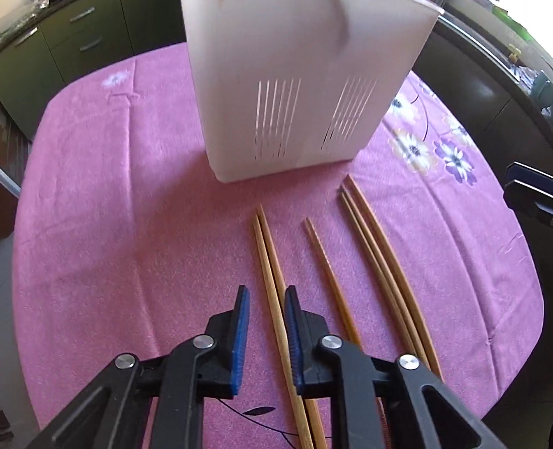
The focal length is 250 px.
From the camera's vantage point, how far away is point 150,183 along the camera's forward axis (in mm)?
192

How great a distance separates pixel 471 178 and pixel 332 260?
9.14 inches

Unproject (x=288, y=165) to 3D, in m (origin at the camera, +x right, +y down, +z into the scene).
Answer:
(0.010, -0.048, 0.202)

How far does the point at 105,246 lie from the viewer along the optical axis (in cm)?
16.6

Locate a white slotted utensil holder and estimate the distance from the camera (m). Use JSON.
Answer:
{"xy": [300, 74], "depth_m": 0.117}

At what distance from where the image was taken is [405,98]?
11.47 inches

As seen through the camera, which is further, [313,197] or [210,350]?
[313,197]

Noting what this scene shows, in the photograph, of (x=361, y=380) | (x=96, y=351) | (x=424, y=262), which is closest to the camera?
(x=361, y=380)

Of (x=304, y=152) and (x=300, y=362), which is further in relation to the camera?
(x=304, y=152)

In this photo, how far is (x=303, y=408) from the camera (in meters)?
0.14

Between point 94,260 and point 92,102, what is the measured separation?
22.2cm

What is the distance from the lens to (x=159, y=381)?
63mm

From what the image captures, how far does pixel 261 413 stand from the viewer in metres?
0.13

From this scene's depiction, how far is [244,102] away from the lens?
12.5 cm

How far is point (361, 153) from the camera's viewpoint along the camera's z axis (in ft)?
0.76

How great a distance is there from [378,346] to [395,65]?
0.626ft

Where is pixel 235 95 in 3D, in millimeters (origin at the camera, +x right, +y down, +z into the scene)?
(-21, -67, 118)
